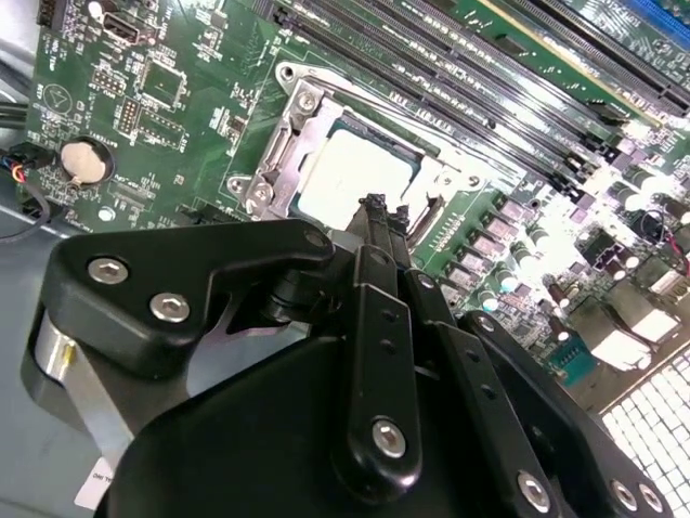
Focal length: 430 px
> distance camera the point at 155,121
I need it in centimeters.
approx. 18.9 centimeters
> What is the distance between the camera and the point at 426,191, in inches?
approx. 7.6 inches
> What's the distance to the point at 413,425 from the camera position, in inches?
approx. 2.6 inches
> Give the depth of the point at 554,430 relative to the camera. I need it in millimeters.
approx. 93 millimeters
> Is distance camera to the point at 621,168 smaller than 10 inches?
yes
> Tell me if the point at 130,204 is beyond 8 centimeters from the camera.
yes
